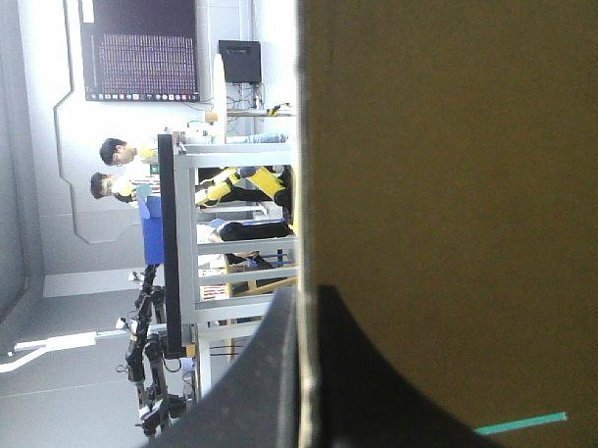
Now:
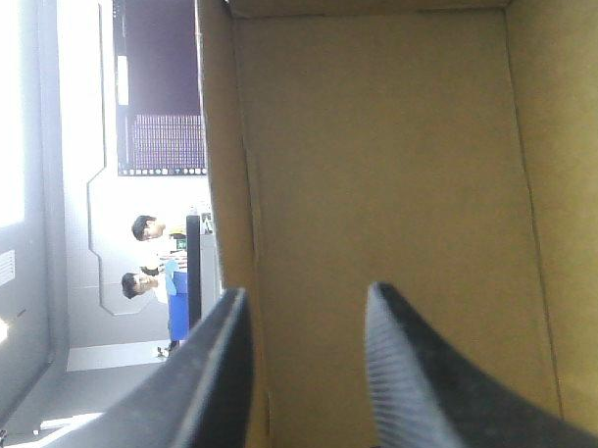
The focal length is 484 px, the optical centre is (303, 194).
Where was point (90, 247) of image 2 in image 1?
[61, 175]
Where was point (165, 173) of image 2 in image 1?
[136, 98]
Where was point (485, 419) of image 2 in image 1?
on the gripper
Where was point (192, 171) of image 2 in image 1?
[165, 97]
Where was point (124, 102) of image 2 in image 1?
[89, 19]
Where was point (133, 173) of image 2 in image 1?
[102, 97]
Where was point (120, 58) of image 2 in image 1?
out of view
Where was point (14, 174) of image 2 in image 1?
out of view
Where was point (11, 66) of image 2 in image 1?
out of view
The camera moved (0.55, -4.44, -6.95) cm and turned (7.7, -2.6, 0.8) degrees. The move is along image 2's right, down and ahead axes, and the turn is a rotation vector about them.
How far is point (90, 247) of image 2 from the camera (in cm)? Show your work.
Match in image 1: (61, 175)
Lens distortion: small
Without the rotation = (61, 175) rotated by (-7.7, 2.6, -0.8) degrees = (87, 243)
Disparity in y = 243 - 247 = -4 px, too small to triangulate
Estimated depth ~ 431.6 cm
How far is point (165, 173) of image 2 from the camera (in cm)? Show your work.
Match in image 1: (136, 98)
Lens distortion: small
Without the rotation = (136, 98) rotated by (-7.7, 2.6, -0.8) degrees = (162, 167)
Disparity in y = 167 - 173 = -6 px, too small to triangulate
Estimated depth ~ 421.8 cm
